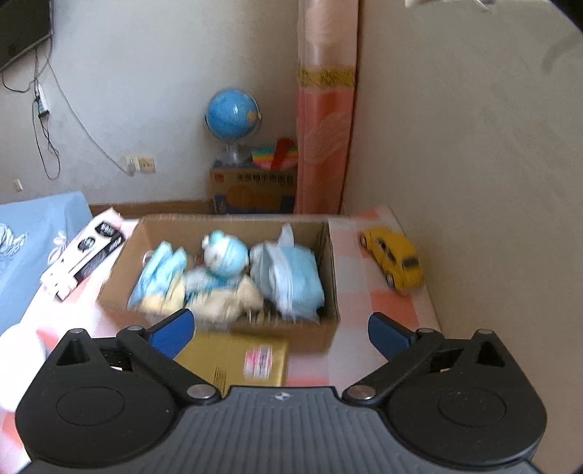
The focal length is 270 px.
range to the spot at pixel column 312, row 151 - 0.731 metres.
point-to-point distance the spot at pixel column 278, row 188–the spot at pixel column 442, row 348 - 0.964 metres.
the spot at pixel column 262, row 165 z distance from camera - 0.970 metres.
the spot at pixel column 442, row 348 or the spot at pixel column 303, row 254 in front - The spot at pixel column 442, row 348.
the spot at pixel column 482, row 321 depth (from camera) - 0.203 metres.
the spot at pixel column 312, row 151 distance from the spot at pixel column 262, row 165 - 0.290 metres.
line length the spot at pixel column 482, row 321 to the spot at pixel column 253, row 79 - 1.105 metres.
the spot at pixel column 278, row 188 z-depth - 1.000 metres.
